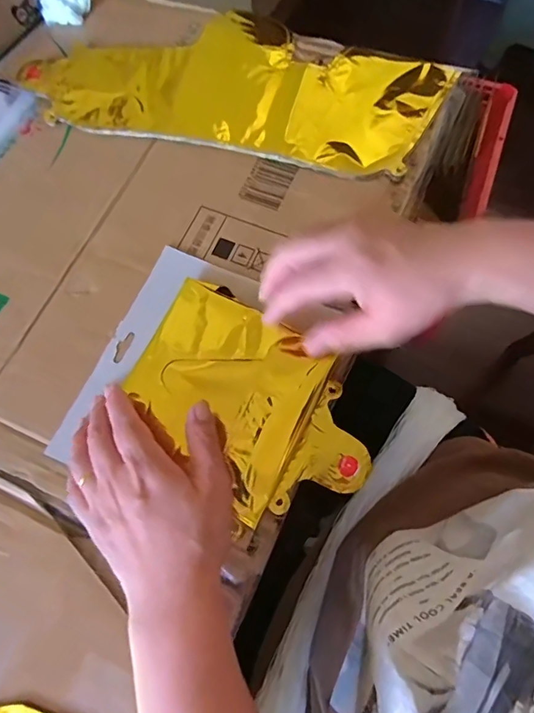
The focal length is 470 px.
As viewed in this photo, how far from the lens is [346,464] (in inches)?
13.49

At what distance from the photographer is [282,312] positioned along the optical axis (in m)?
0.313

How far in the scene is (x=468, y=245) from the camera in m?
0.287

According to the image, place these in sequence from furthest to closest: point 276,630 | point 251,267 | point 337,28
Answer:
point 337,28 → point 276,630 → point 251,267

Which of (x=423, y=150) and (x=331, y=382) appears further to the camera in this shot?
(x=423, y=150)

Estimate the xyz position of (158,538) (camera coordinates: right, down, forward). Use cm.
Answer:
(-6.2, 10.4, 26.9)

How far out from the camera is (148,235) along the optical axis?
1.351 ft

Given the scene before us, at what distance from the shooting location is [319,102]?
1.492 feet

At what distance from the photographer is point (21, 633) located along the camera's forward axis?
1.001 feet

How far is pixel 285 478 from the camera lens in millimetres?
339

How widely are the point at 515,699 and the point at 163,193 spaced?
41.9 cm

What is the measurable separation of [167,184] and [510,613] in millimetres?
405

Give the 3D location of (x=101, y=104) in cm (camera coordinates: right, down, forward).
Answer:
(-16.5, -25.1, 46.5)

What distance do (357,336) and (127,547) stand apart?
189mm

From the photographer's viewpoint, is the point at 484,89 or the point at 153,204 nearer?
the point at 153,204

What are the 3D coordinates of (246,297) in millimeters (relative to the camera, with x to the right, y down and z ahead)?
(-17, -49, 389)

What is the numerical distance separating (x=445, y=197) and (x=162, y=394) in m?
0.697

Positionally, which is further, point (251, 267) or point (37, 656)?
point (251, 267)

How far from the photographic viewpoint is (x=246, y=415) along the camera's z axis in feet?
1.133

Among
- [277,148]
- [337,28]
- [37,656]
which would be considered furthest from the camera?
[337,28]

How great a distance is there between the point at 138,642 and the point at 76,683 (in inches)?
3.19

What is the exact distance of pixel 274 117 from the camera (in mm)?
448

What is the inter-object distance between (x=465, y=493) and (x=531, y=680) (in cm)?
22.4
